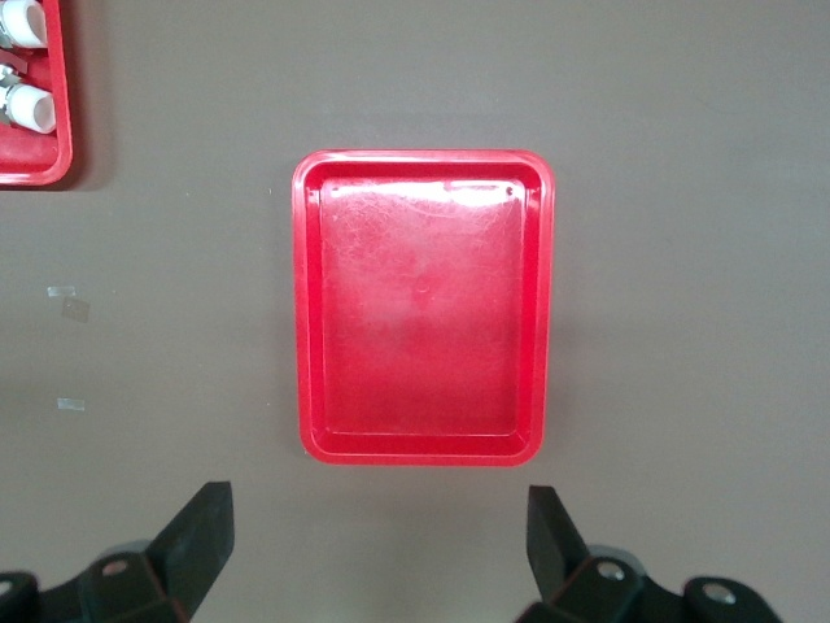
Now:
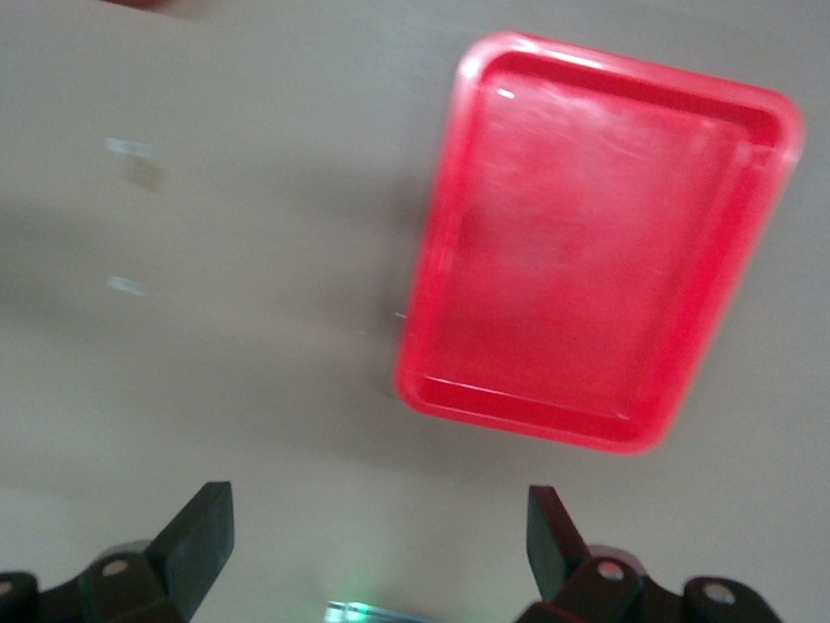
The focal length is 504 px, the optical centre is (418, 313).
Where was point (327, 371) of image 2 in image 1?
[247, 446]
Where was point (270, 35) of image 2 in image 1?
[154, 188]
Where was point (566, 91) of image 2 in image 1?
[377, 181]
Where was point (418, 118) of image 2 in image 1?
[274, 224]
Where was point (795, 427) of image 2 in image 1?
[661, 411]
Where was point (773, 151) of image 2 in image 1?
[538, 190]
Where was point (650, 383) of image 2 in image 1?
[520, 398]
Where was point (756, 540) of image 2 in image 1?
[674, 530]
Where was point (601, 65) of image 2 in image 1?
[394, 158]
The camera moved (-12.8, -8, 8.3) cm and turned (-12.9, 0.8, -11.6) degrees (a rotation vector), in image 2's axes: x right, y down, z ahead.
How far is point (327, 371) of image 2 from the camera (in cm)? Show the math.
In image 1: (247, 446)
Lens distortion: small
Corrected for the turn = (247, 446) rotated by (12.9, -0.8, 11.6) degrees = (232, 294)
Parallax in x = 232 - 327 = -95 px
Pixels from centre = 232 - 418 = -186 px
Depth = (focal length · move right - pixels from centre · move ahead) / parallax = (504 · (-12.8) - (-186) · 8.3) / (-95) = (-6451.2 - (-1543.8)) / (-95) = -4907.4 / (-95) = 51.7 cm
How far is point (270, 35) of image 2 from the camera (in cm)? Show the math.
In image 1: (154, 188)
Lens distortion: small
Corrected for the turn = (154, 188) rotated by (12.9, -0.8, 11.6) degrees = (164, -2)
Parallax in x = 164 - 270 = -106 px
Pixels from centre = 164 - 418 = -254 px
Depth = (focal length · move right - pixels from centre · move ahead) / parallax = (504 · (-12.8) - (-254) · 8.3) / (-106) = (-6451.2 - (-2108.2)) / (-106) = -4343 / (-106) = 41.0 cm
